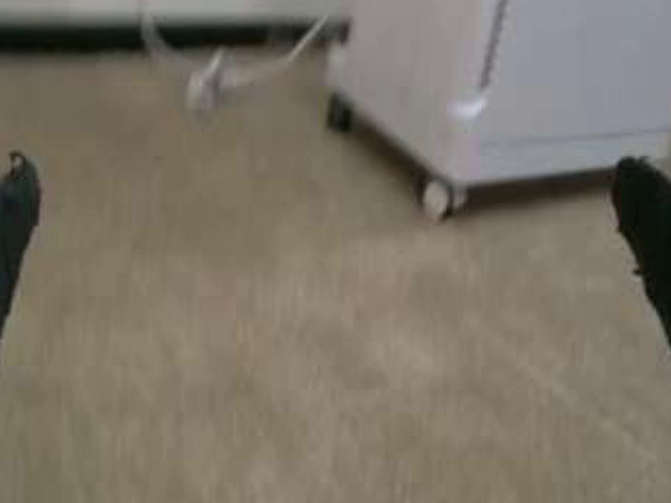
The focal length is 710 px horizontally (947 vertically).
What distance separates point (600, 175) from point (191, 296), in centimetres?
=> Straight line: 84.7 centimetres.
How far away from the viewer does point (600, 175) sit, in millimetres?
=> Roughly 1299 millimetres.
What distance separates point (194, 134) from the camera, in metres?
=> Point (194, 134) sits about 1.045 metres away.
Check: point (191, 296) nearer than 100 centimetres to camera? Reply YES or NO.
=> YES.
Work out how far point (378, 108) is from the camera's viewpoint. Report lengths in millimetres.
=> Looks like 1075 millimetres.
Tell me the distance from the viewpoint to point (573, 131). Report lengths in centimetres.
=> It's about 109.0 centimetres away.
